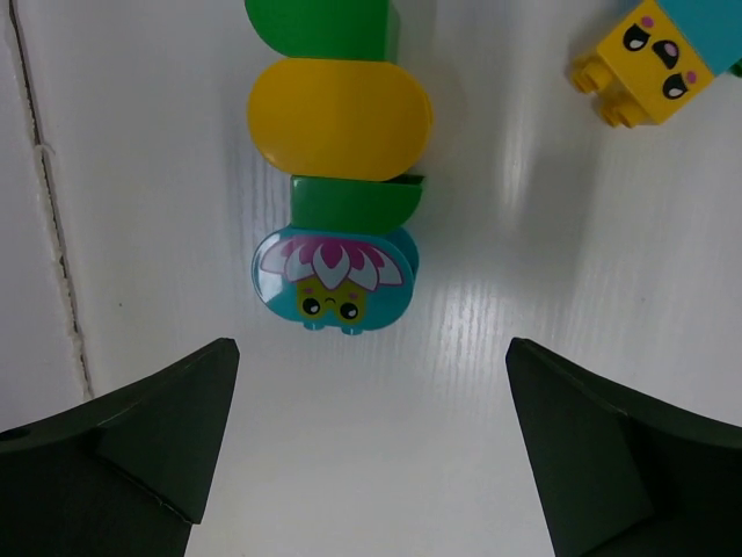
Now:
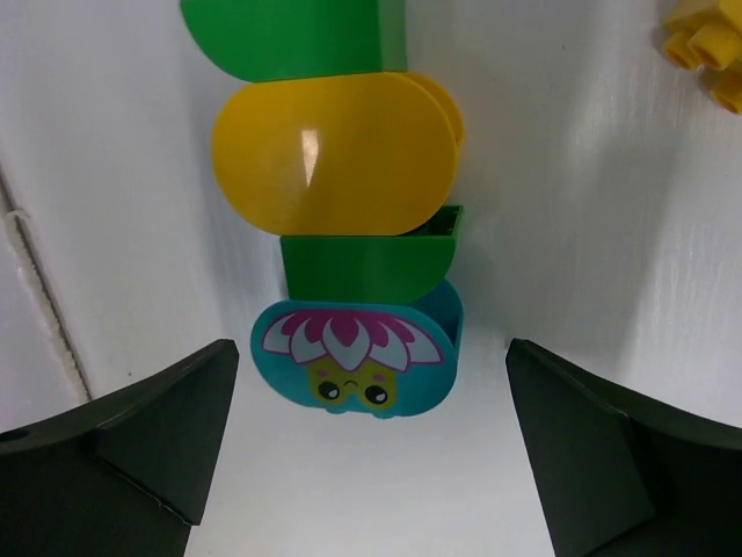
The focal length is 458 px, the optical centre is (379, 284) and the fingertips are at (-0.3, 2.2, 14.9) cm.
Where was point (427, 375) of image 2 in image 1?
[390, 295]
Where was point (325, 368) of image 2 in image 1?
[310, 286]
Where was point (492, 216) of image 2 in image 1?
[447, 186]
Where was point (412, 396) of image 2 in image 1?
[377, 312]
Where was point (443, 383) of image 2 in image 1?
[402, 302]
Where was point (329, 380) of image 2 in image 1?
[313, 297]
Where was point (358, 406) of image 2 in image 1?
[333, 321]
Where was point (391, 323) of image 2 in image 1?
[367, 251]
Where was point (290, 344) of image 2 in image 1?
[285, 264]
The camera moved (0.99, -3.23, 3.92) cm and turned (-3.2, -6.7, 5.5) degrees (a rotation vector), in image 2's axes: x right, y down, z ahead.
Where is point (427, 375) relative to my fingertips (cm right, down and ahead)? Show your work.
Match in image 1: (390, 295)
Lens distortion: small
Without the rotation = (390, 295) rotated by (3.2, 6.7, -5.5) degrees = (444, 266)
Disparity in y = 266 - 375 = -109 px
Pixels from centre = 266 - 284 = -18 px
Depth = (focal length * move down - pixels from centre * move ahead) / disparity = (458 * (-3.23) - (-18) * 3.92) / (-109) = (-1479.34 - (-70.56)) / (-109) = -1408.78 / (-109) = 12.9 cm
Right of the camera = (x - centre x) * depth / focal length = (427 - 379) * 12.9 / 458 = 1.4 cm
Down from the camera = (y - centre y) * depth / focal length = (375 - 284) * 12.9 / 458 = 2.6 cm
From the fingertips = (right, down, depth) - fingertips = (1.4, 2.6, 12.9) - (-0.3, 2.2, 14.9) = (1.7, 0.4, -2.0) cm
Would closing now pinch that exact spot? maybe
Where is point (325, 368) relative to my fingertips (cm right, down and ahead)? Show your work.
Match in image 1: (310, 286)
Lens distortion: small
Without the rotation = (310, 286) rotated by (3.2, 6.7, -5.5) degrees = (363, 265)
Disparity in y = 265 - 368 = -103 px
Pixels from centre = 265 - 284 = -19 px
Depth = (focal length * move down - pixels from centre * move ahead) / disparity = (458 * (-3.23) - (-19) * 3.92) / (-103) = (-1479.34 - (-74.48)) / (-103) = -1404.86 / (-103) = 13.6 cm
Right of the camera = (x - centre x) * depth / focal length = (325 - 379) * 13.6 / 458 = -1.6 cm
Down from the camera = (y - centre y) * depth / focal length = (368 - 284) * 13.6 / 458 = 2.5 cm
From the fingertips = (right, down, depth) - fingertips = (-1.6, 2.5, 13.6) - (-0.3, 2.2, 14.9) = (-1.3, 0.3, -1.3) cm
Would closing now pinch that exact spot? yes
